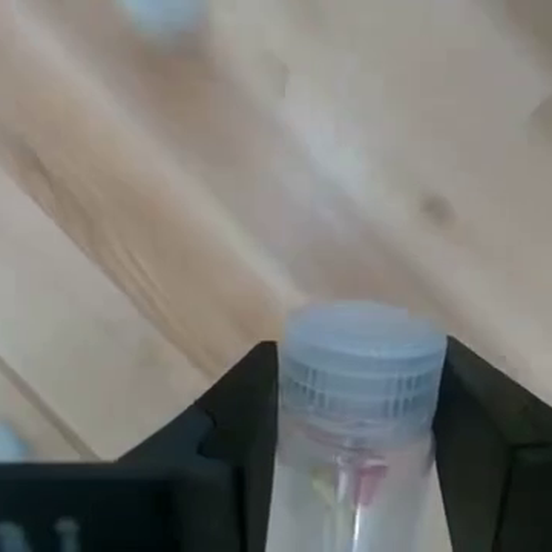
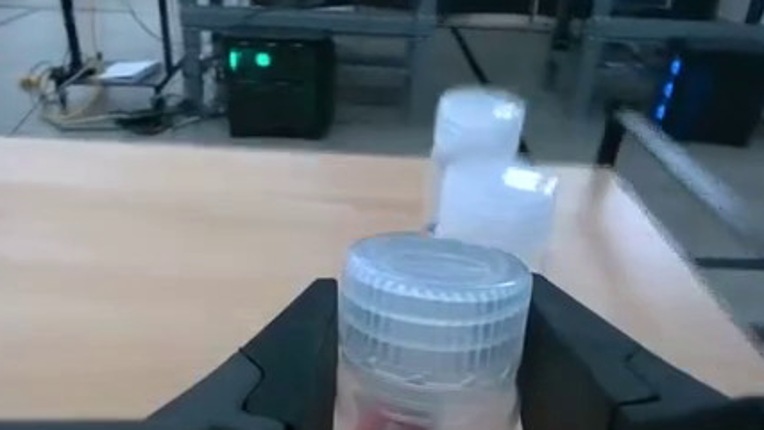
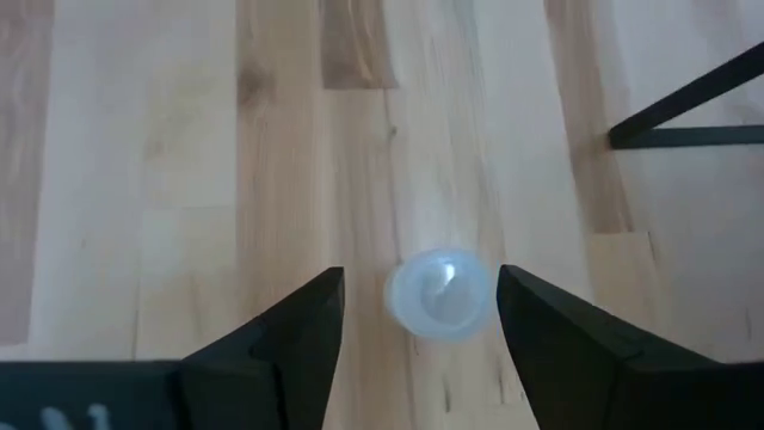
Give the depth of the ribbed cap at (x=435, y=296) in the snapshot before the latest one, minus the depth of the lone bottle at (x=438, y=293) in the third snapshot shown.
-4.1 cm

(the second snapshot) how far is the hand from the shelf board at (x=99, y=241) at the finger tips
18.2 cm

